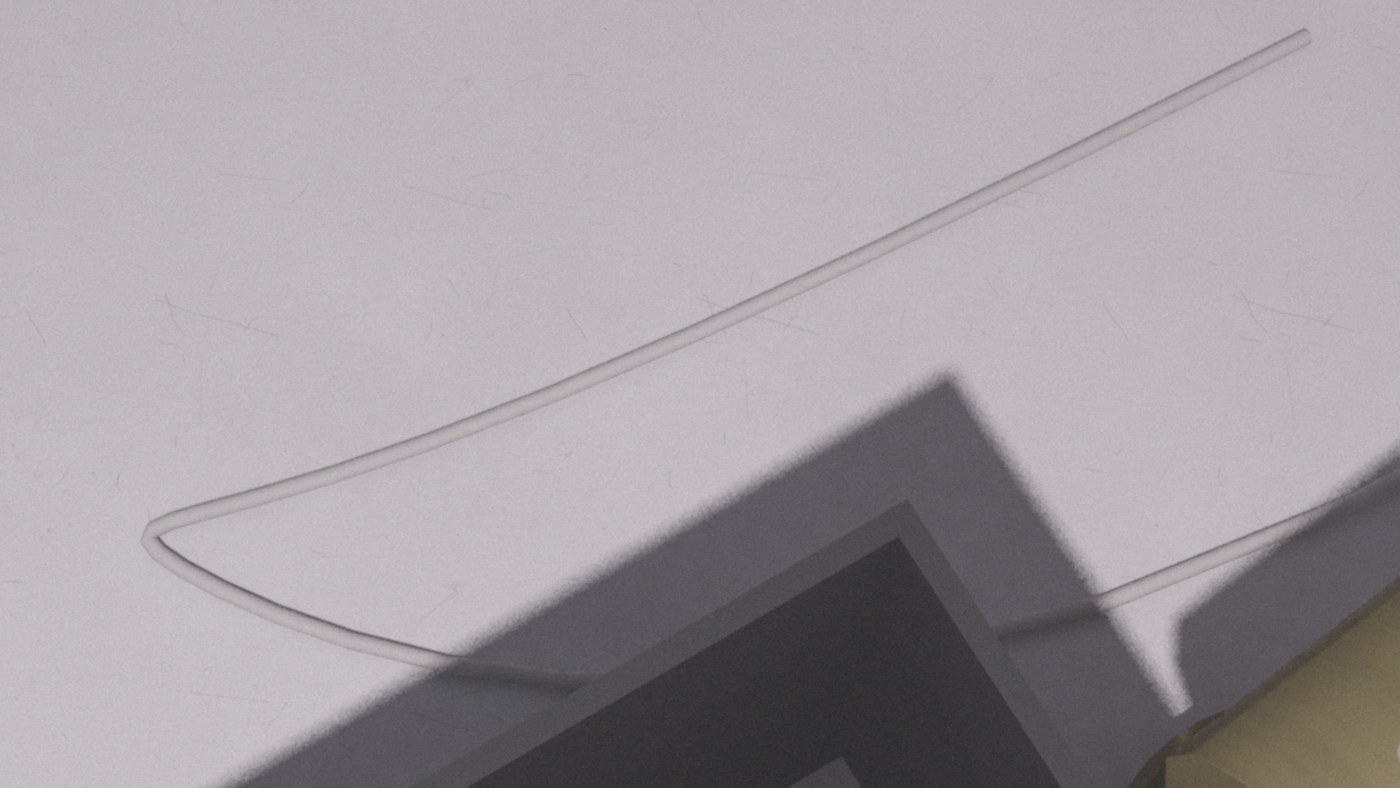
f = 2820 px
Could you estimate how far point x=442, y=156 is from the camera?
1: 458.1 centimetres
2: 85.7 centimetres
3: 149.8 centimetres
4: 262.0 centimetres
2: 85.7 centimetres
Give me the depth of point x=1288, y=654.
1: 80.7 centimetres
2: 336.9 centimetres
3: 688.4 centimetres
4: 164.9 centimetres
1: 80.7 centimetres
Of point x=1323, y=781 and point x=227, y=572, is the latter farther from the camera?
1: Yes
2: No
1: Yes
